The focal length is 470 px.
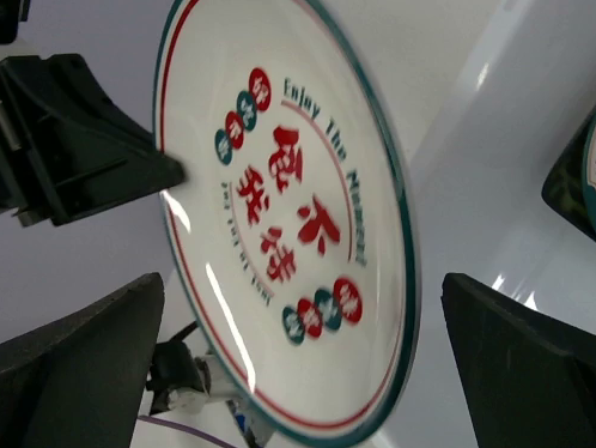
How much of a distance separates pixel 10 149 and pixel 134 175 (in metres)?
0.078

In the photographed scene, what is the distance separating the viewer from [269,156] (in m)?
0.193

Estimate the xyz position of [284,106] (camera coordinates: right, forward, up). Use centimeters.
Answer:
(-0.5, 17.0, 4.3)

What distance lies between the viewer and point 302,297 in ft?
0.598

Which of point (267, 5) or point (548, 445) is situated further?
point (267, 5)

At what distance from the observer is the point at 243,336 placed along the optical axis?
222mm

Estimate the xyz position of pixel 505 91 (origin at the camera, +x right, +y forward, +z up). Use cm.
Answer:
(13.8, 30.7, 8.8)

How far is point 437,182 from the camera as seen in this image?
32.8cm

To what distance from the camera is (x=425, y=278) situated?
15.38 inches

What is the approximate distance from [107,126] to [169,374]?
399 mm

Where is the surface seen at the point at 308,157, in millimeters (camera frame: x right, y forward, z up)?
(4, 163, 23)

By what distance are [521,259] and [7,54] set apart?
1.361 ft

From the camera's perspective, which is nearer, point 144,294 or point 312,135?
point 144,294

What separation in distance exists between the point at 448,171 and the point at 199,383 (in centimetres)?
42.4

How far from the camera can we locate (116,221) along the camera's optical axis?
0.788 meters

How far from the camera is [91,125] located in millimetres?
268

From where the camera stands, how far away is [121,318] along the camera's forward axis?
11.3 cm

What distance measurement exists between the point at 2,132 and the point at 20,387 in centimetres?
24.5

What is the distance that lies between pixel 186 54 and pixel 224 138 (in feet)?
0.139

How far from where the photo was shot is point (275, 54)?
16.6 centimetres

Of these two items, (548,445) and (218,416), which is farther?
(218,416)

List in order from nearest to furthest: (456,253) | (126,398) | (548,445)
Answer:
(548,445) < (126,398) < (456,253)

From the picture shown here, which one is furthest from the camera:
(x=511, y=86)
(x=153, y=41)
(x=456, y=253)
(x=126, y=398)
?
(x=153, y=41)
